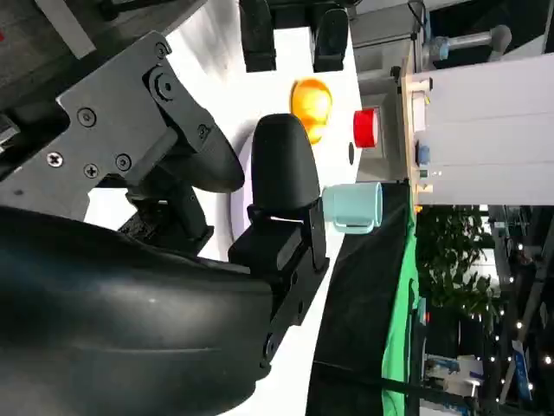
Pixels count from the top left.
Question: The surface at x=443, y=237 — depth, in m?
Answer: 3.824

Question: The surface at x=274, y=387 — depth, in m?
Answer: 0.422

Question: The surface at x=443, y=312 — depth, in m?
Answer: 2.913

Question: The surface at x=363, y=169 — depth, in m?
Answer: 2.141

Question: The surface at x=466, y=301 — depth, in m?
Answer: 3.673

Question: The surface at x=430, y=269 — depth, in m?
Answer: 3.875

